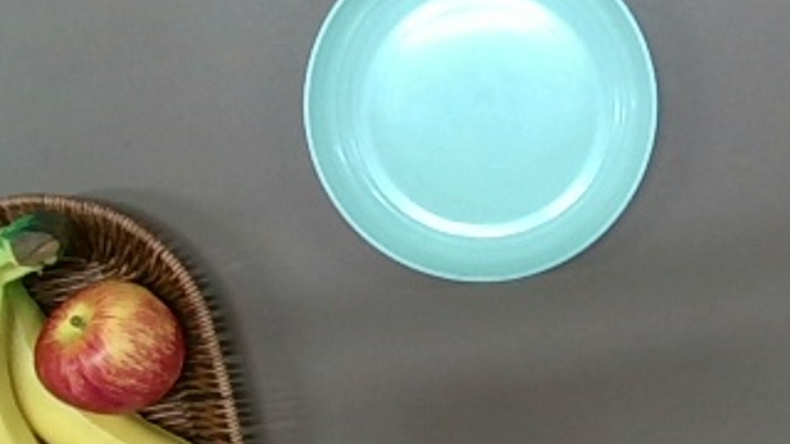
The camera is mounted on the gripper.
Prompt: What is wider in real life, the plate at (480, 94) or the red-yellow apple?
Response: plate

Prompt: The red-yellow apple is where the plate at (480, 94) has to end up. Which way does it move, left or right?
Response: left

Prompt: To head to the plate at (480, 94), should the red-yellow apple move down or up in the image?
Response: up

